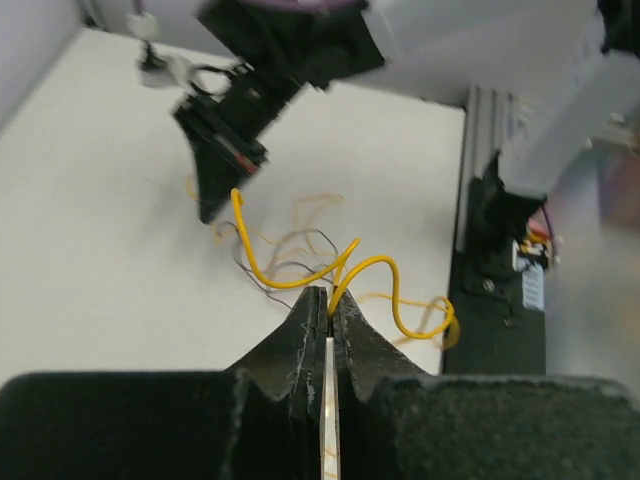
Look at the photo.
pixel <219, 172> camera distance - 18 in.
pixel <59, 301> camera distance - 22 in.
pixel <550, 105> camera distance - 15 in.
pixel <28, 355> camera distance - 21 in.
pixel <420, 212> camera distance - 25 in.
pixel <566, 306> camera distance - 23 in.
